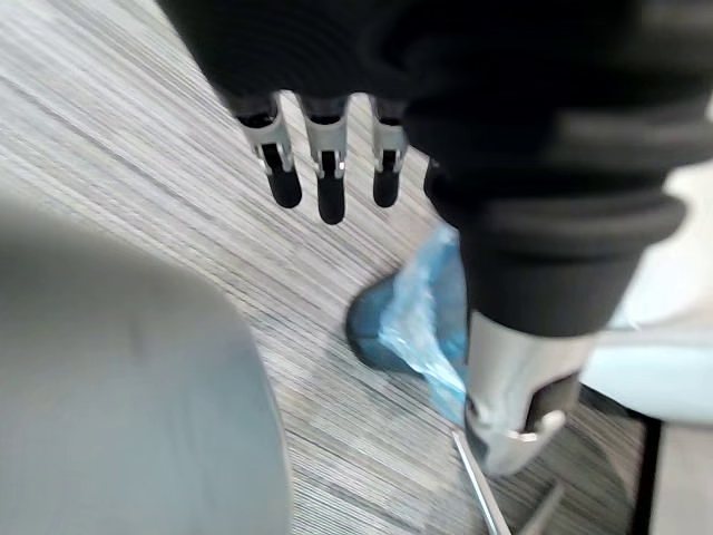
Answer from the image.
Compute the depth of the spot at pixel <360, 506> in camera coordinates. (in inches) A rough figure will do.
Approximately 22 inches.
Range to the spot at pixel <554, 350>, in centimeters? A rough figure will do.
Approximately 7 centimeters.
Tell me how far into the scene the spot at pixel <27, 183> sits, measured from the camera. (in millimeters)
Approximately 451 millimeters.
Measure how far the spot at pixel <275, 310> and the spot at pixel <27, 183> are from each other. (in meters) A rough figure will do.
Approximately 0.37 meters.
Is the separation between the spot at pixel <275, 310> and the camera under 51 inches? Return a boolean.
True
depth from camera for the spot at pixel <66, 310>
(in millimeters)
Approximately 154 millimeters.
